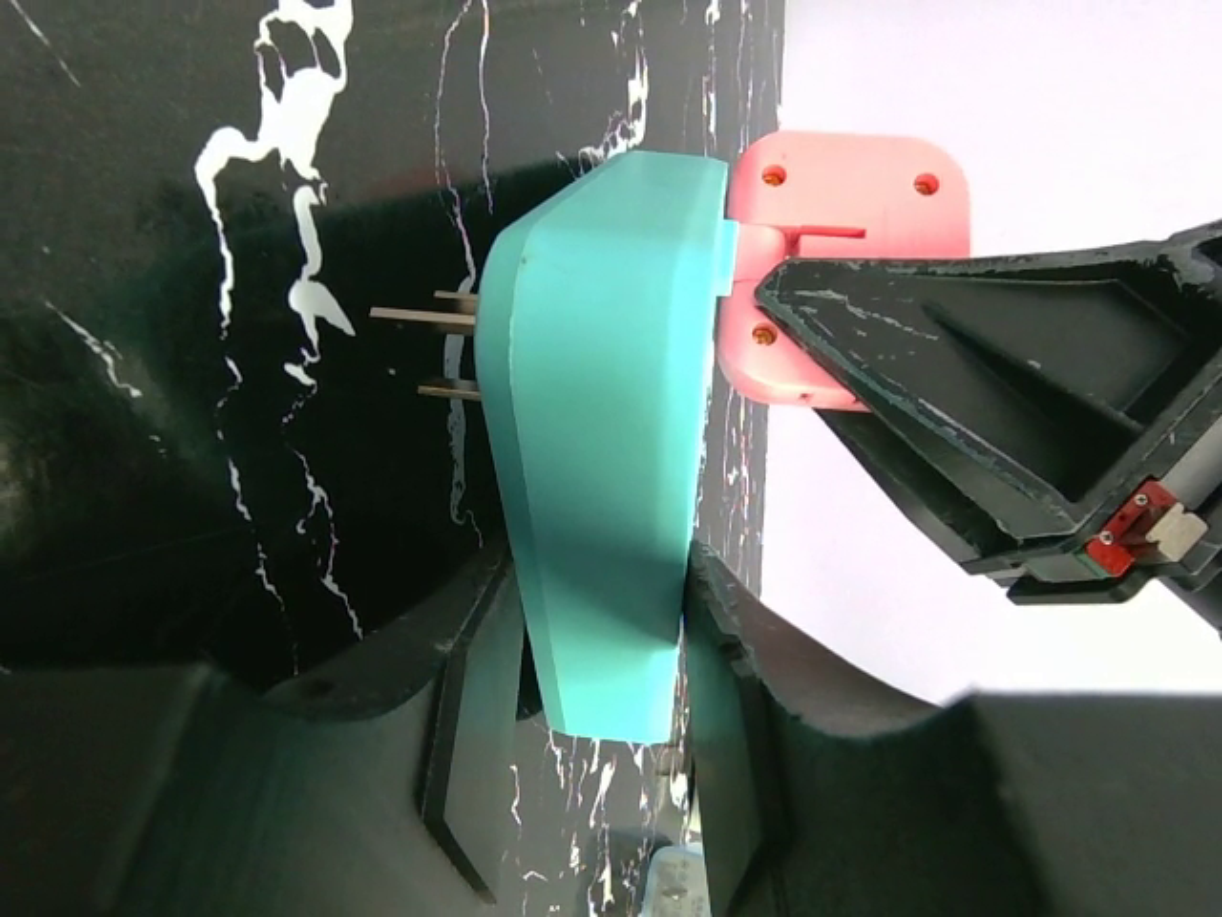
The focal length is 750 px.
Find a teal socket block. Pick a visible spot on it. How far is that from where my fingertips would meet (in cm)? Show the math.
Where the fingertips would meet: pixel (604, 562), depth ≈ 14.9 cm
Teal socket block: pixel (600, 287), depth ≈ 9.7 cm
Ahead = object depth - fingertip depth = 9.7 - 14.9 = -5.2 cm
Right of the fingertips ≈ 0.0 cm
Down from the fingertips ≈ -4.3 cm
Straight-line distance = √(ahead² + right² + down²) = √((-5.2)² + 0.0² + (-4.3)²) = 6.7 cm
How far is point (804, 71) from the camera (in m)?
0.48
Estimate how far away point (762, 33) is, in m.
0.38
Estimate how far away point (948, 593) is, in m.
0.48
